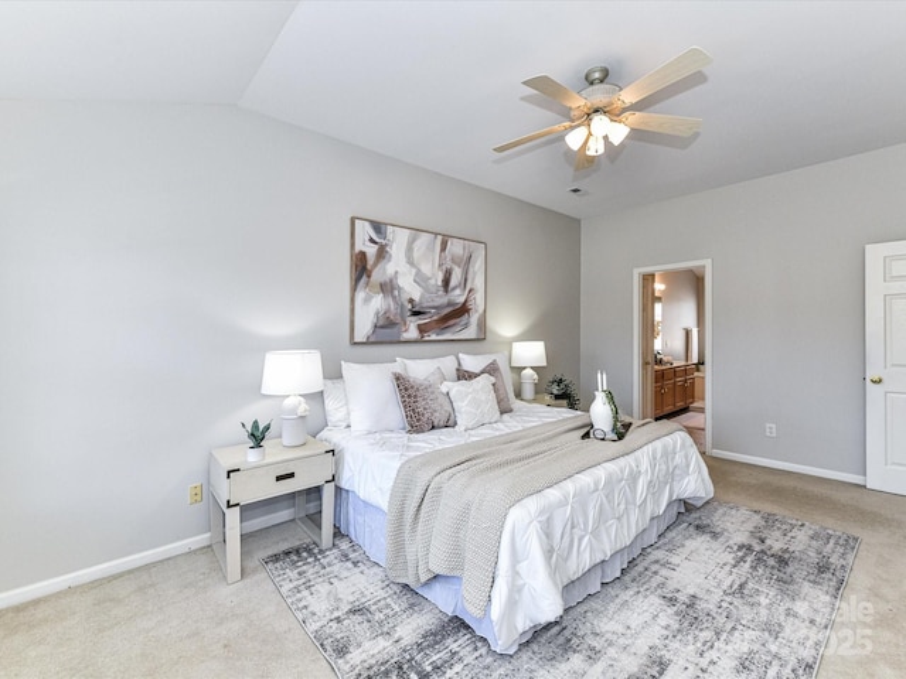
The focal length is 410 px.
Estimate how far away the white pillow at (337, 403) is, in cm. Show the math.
Opposite edges: (331, 379), (339, 428)
Real size ≈ 35.2 cm
Size in the image = √((339 − 331)² + (428 − 379)²) = 50 px
Depth = focal length × real size / size in the image = 410 × 35.2 / 50 = 288.6 cm
